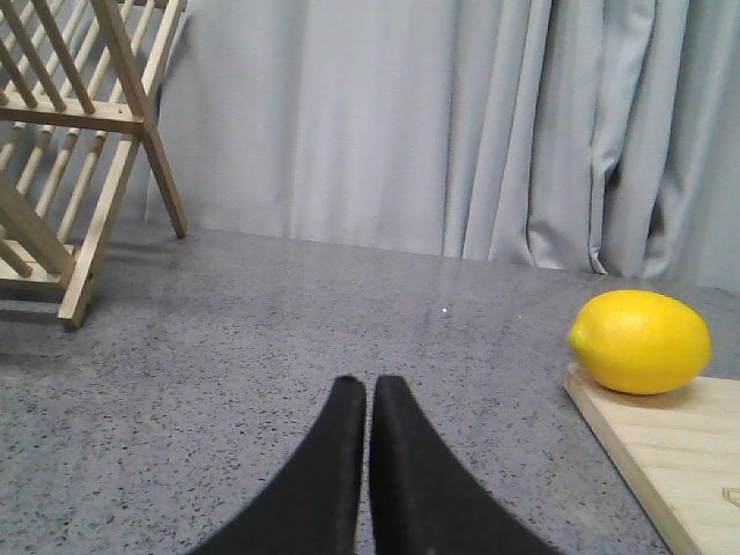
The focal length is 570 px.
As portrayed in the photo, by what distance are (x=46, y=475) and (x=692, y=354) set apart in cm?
34.7

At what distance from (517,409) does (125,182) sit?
1.154 ft

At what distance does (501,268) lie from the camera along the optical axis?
0.69m

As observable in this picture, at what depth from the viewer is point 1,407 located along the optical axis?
1.013 feet

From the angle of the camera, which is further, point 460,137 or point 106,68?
point 460,137

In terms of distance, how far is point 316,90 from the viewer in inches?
27.57

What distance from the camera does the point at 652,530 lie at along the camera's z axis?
270 mm

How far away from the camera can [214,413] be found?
325mm

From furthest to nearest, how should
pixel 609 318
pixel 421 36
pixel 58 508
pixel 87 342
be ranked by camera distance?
pixel 421 36 → pixel 87 342 → pixel 609 318 → pixel 58 508

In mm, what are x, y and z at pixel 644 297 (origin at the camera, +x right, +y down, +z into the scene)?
(171, 27, 360)

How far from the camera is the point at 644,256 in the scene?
726 millimetres

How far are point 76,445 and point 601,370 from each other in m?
0.29

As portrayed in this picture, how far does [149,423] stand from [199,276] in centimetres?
24.9

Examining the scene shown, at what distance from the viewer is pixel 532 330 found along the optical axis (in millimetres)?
511

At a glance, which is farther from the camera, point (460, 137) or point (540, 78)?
point (460, 137)

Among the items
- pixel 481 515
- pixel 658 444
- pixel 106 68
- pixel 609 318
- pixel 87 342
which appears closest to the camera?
pixel 481 515

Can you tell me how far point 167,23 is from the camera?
57.3 centimetres

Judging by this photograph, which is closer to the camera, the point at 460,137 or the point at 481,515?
the point at 481,515

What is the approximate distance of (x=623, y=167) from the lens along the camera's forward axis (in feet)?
2.25

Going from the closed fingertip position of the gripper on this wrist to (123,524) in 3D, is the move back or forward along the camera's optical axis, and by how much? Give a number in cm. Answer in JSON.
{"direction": "forward", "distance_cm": 12.2}

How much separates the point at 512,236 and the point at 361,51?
291 millimetres

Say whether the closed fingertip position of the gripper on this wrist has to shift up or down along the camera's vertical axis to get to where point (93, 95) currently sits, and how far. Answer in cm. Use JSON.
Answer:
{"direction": "up", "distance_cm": 17.7}

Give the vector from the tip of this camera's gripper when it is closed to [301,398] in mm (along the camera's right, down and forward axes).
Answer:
(-42, 55, 234)

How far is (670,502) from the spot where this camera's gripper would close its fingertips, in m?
0.22

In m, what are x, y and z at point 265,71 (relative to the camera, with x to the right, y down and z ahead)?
(-0.123, -0.214, 0.668)

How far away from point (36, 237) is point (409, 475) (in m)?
0.35

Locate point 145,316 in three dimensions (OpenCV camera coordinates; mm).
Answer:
(-174, 48, 442)
